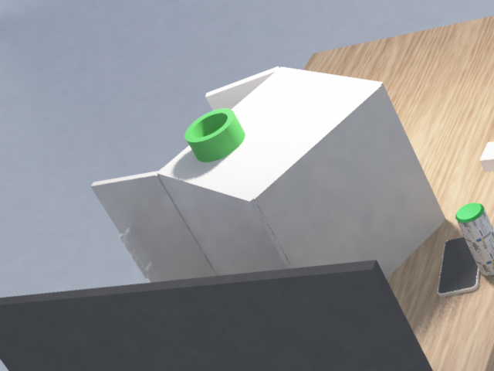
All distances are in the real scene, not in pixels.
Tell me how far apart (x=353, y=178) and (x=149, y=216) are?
0.442 m

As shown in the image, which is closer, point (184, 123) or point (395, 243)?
point (395, 243)

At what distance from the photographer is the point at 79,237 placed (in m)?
4.699

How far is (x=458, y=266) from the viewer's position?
2302 mm

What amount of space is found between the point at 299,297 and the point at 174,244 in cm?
70.0

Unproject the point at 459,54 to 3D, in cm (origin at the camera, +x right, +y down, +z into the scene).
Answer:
(50.1, -30.8, 296.2)

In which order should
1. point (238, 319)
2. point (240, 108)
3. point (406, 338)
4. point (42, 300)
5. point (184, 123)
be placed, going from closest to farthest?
point (406, 338), point (238, 319), point (42, 300), point (240, 108), point (184, 123)

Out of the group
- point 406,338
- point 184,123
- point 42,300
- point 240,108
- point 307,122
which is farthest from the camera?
point 184,123

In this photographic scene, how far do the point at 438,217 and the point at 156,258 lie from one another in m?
0.577

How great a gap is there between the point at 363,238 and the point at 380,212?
59 millimetres

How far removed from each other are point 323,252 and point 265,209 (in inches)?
6.40

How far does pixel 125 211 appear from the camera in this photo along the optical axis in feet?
8.230

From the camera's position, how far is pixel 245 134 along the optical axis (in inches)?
93.59

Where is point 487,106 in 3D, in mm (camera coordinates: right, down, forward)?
(521, -171, 2721)

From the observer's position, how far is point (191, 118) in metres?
5.092

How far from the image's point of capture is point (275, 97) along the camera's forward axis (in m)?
2.448

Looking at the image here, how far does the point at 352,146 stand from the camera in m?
2.279

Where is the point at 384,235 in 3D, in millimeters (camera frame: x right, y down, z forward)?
(258, 94, 2362)

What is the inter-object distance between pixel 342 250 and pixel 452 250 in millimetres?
214

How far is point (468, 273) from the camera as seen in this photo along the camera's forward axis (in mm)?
2272

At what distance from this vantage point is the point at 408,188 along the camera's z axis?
2379 mm

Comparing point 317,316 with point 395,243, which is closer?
point 317,316
